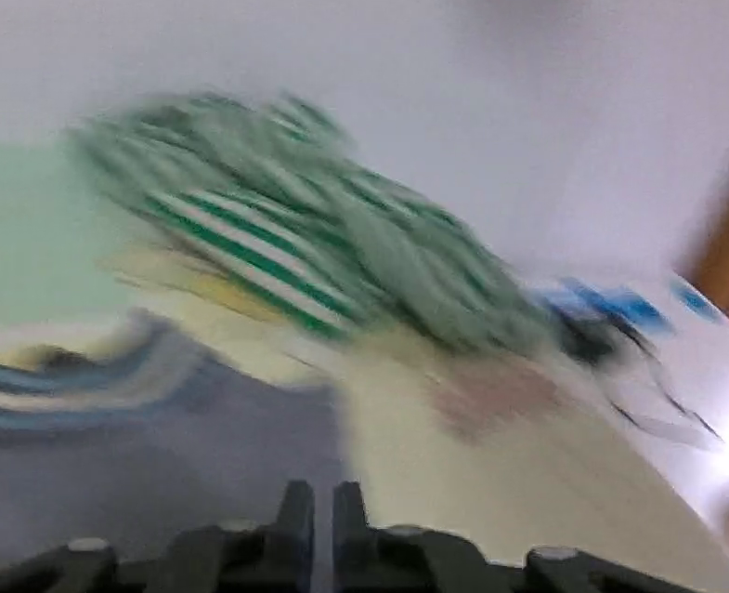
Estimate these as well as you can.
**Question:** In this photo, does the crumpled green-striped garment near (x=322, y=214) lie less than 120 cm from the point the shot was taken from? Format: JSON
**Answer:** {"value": true}

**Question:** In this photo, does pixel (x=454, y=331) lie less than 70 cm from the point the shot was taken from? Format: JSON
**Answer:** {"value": true}

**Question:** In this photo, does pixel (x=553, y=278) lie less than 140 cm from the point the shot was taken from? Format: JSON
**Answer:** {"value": true}

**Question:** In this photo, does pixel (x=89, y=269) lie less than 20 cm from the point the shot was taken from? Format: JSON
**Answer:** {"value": false}

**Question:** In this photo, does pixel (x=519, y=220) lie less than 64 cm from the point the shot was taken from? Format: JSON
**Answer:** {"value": false}

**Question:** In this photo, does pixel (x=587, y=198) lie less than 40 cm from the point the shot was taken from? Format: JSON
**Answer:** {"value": false}

